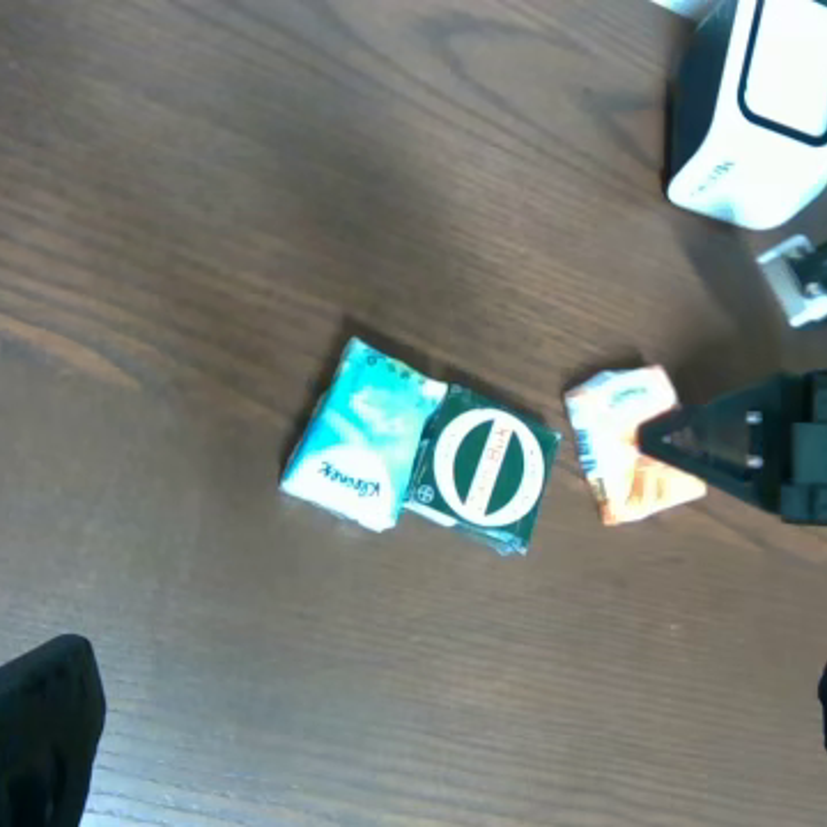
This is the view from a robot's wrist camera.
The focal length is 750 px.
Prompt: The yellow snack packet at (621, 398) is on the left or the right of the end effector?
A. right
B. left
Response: A. right

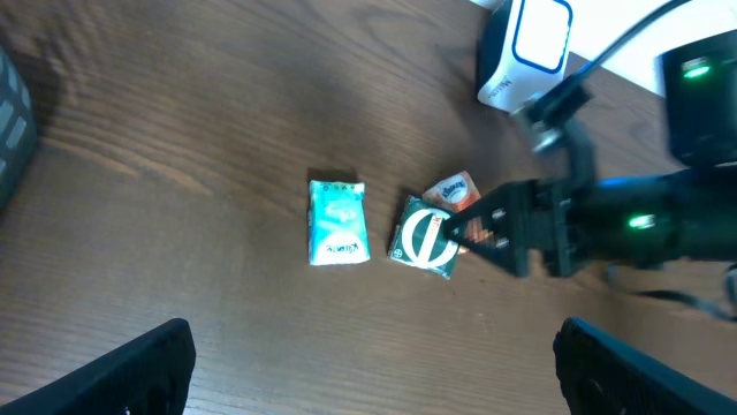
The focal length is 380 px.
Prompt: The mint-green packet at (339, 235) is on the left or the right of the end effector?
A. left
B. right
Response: A. left

